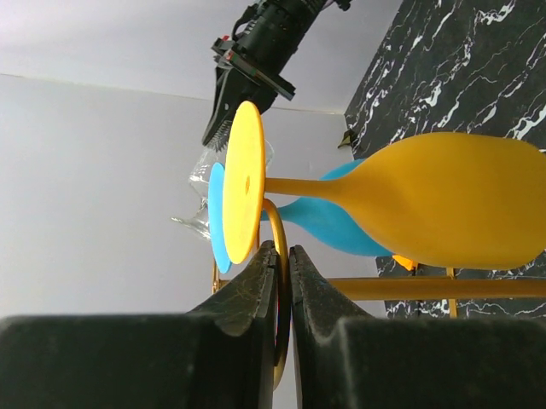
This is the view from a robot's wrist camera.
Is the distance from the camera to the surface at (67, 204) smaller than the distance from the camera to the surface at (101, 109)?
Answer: yes
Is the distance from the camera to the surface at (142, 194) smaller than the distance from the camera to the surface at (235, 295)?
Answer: no
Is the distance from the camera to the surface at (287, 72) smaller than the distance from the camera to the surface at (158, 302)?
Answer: no
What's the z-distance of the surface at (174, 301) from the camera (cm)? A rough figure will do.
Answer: 63
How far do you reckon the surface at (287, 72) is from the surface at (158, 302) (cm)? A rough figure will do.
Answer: 54
